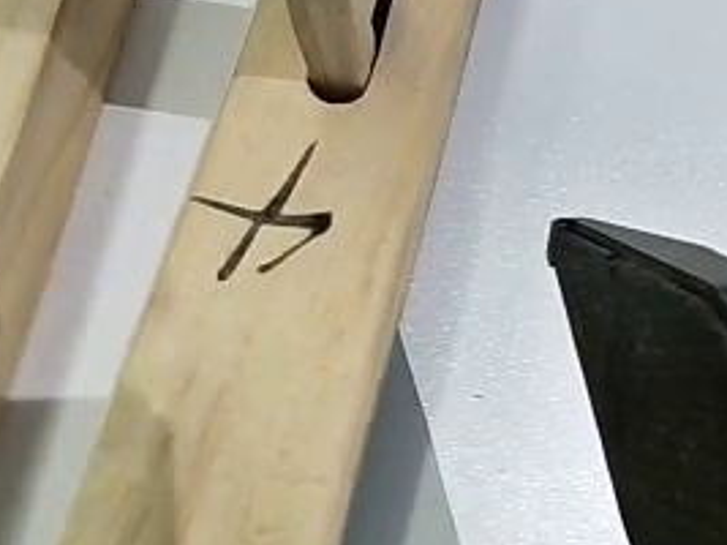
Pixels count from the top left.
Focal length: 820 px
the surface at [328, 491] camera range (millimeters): 107
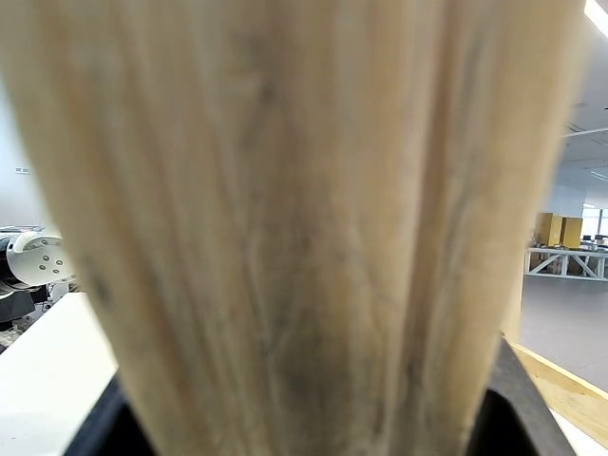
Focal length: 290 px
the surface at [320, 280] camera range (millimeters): 47
